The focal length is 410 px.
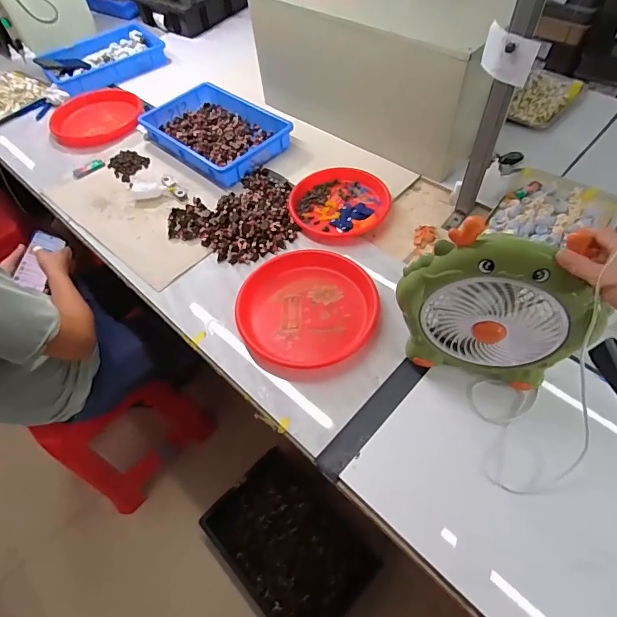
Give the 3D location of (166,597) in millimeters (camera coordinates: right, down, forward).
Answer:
(-452, 922, 1308)

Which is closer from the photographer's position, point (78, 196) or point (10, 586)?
point (78, 196)

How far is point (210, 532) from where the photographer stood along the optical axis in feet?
3.846

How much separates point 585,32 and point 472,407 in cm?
201.6

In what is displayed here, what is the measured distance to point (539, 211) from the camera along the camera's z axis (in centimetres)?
80.1

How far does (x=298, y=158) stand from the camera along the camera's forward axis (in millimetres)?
1019

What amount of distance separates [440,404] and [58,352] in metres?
0.727

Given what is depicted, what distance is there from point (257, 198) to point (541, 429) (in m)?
0.683

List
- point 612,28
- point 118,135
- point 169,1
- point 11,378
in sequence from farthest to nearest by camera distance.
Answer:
1. point 612,28
2. point 169,1
3. point 118,135
4. point 11,378

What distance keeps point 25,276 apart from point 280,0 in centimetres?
89.2

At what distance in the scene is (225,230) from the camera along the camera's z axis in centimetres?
85.2

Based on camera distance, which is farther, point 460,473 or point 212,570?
point 212,570

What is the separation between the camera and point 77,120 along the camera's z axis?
120.9cm

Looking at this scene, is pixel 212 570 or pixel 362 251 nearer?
pixel 362 251

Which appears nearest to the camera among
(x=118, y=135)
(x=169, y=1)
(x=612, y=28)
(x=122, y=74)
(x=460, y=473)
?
(x=460, y=473)

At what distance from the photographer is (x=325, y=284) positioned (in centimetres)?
76.7

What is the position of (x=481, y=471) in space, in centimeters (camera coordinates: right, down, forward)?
(24.4, 22.9, 57.8)

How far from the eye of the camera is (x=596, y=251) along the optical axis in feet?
1.479

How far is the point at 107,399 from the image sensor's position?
94.4 centimetres

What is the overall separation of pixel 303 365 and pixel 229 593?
1111 mm

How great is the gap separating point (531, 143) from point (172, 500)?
1477mm

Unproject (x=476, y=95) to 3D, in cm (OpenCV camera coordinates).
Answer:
(31.4, -39.8, 76.7)

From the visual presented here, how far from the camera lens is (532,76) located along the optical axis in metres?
1.020
